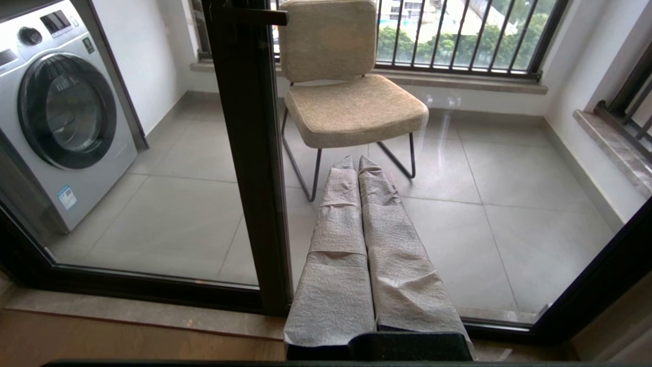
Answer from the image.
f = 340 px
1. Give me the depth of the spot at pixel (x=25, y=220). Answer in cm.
121.7 cm.
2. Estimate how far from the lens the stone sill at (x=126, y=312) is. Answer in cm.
123.6 cm.
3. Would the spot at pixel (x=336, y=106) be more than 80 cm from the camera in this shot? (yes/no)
Yes.
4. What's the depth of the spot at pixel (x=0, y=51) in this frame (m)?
1.126 m.
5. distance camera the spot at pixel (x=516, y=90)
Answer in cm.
213.5 cm.
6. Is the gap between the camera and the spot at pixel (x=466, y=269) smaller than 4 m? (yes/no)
Yes.
